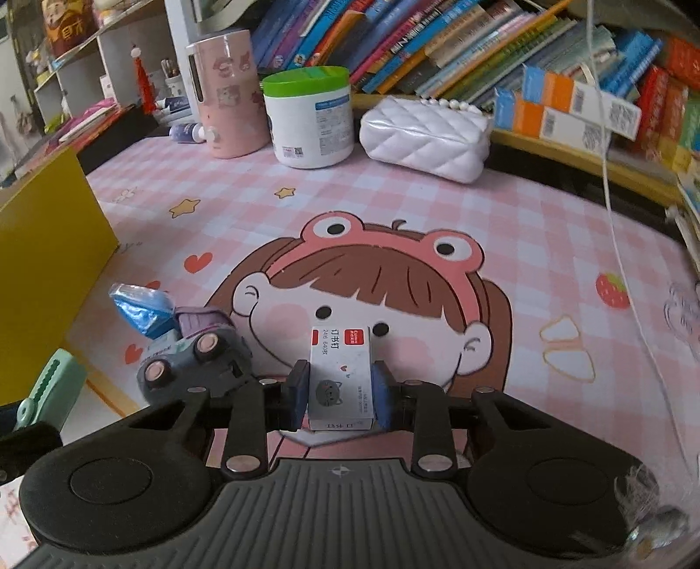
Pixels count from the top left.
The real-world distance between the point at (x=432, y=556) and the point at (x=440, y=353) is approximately 149 millimetres.
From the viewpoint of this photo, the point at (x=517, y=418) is 73 millimetres away.
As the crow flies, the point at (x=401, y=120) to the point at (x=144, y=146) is 493 millimetres.
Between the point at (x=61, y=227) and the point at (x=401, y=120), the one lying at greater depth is the point at (x=401, y=120).
